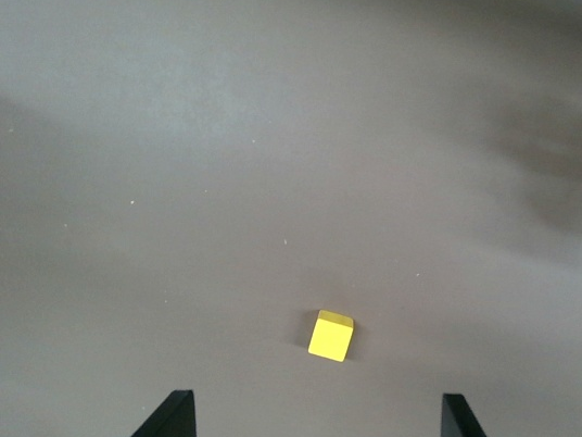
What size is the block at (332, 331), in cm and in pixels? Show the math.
Physical size ≈ 5.8 cm
Edges: (326, 356), (337, 315)
Apparent size = sqrt((337 - 326)^2 + (356 - 315)^2) = 42 px
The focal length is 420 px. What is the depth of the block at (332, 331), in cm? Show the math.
Depth = focal length * physical size / apparent size = 420 * 5.8 / 42 = 58.0 cm
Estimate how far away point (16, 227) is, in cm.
59.2
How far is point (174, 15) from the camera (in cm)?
55.2
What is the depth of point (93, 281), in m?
0.60
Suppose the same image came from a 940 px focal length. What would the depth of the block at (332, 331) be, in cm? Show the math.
Depth = focal length * physical size / apparent size = 940 * 5.8 / 42 = 129.8 cm
